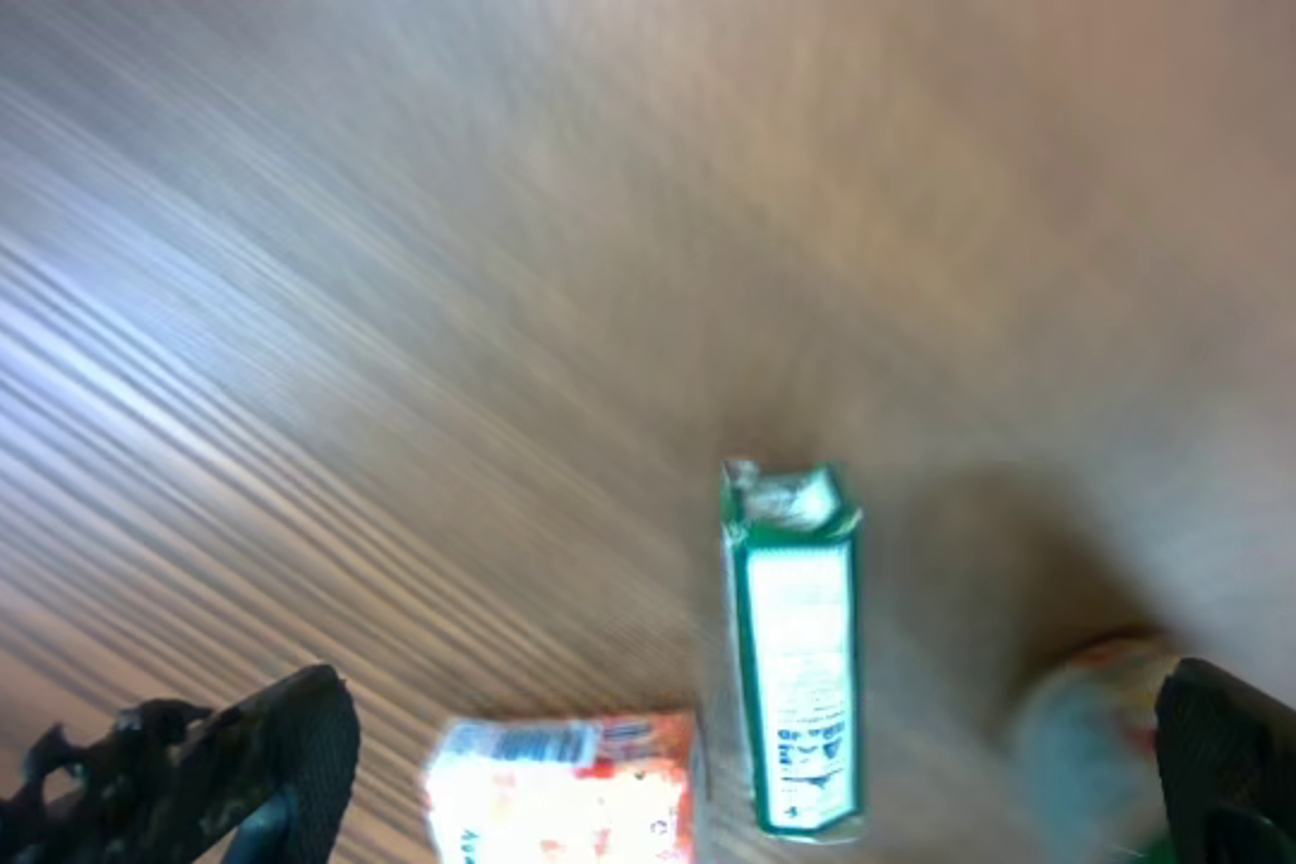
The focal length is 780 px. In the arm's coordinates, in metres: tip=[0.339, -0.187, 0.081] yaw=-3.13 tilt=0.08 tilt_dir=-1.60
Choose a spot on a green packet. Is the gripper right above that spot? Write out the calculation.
Green packet: at (788, 512)
Going straight down, the gripper lands at: (758, 436)
Error right in the image ≈ 0.006 m
Error up in the image ≈ -0.006 m
Image right, in the arm's axes = (cos(yaw), sin(yaw)) = (cos(-3.13), sin(-3.13)) = (-1.000, -0.012)
Image up, in the arm's axes = (-sin(yaw), cos(yaw)) = (0.012, -1.000)
Move = error right · image right + error up · image up = 0.006 · (-1.000, -0.012) + (-0.006) · (0.012, -1.000) = (-0.006, 0.006) m
New position = tip + move = (0.339, -0.187) + (-0.006, 0.006) = (0.333, -0.181) m
Distance to move = √((-0.006)² + 0.006²) = 0.008 m
Lined up (within 0.02 m)? 0.008 < 0.02, so yes
